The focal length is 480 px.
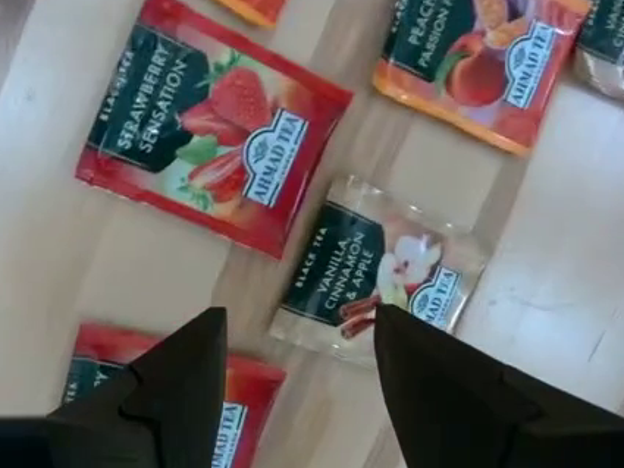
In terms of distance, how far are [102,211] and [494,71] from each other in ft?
0.519

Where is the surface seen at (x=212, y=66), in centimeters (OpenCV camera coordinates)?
(-3.4, -5.6, 15.8)

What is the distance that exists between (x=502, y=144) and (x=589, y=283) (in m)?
0.085

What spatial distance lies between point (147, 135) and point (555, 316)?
0.643ft

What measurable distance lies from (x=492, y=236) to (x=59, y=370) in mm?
179

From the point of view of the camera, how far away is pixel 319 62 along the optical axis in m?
0.173

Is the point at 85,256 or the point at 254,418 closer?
the point at 85,256

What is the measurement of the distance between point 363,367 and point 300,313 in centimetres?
3.9

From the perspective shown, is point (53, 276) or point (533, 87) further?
point (533, 87)

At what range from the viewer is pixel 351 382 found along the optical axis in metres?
0.197

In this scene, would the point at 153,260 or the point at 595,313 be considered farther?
the point at 595,313

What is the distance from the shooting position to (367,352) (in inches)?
7.74

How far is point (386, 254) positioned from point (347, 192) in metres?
0.030

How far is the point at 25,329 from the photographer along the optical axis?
150 millimetres

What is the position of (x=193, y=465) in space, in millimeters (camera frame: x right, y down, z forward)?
(-19, 37, 72)

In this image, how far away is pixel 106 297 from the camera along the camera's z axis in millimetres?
158

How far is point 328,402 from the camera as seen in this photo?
0.195 meters

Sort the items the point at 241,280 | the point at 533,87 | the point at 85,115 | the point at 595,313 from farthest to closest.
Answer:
the point at 595,313 > the point at 533,87 > the point at 241,280 > the point at 85,115

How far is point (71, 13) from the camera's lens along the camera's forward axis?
5.63 inches

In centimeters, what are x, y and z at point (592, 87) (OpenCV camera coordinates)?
(11.9, -6.3, 21.7)

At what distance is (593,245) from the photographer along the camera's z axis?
23.1 centimetres

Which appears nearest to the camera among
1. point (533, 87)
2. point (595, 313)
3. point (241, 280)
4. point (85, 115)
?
point (85, 115)

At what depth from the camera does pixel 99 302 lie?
0.158 meters
